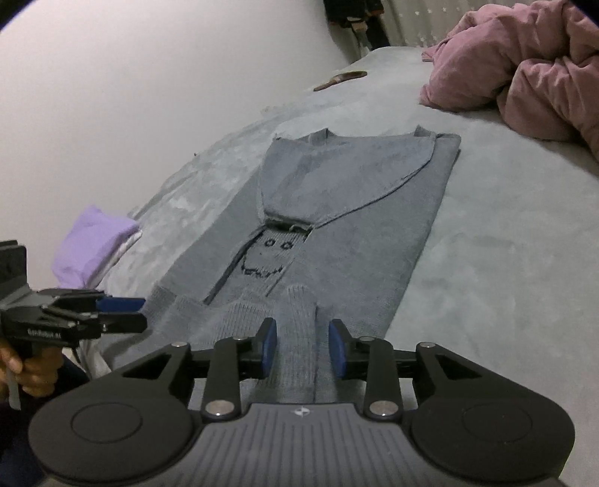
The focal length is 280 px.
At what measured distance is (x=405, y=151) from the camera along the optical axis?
0.309m

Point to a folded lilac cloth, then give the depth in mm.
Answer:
(94,244), 382 mm

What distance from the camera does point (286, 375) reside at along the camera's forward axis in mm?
135

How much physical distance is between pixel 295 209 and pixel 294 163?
0.121 metres

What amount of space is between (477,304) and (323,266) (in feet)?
0.408

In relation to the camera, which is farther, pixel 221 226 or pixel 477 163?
pixel 221 226

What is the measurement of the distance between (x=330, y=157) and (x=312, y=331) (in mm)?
269

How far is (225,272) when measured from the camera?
0.273 meters

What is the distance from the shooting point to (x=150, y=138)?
1076mm

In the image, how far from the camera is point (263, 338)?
109 millimetres

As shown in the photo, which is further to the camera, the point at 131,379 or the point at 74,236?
the point at 74,236

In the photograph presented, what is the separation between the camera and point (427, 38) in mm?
1521

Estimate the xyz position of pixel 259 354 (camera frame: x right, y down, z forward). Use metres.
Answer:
(-0.015, 0.034, 0.096)

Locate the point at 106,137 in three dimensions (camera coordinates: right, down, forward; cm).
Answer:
(-85.5, -54.0, 91.1)

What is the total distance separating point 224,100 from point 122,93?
0.582 metres

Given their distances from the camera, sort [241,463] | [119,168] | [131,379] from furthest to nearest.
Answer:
1. [119,168]
2. [131,379]
3. [241,463]

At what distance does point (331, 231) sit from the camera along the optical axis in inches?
10.04

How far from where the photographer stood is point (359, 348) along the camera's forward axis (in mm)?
98
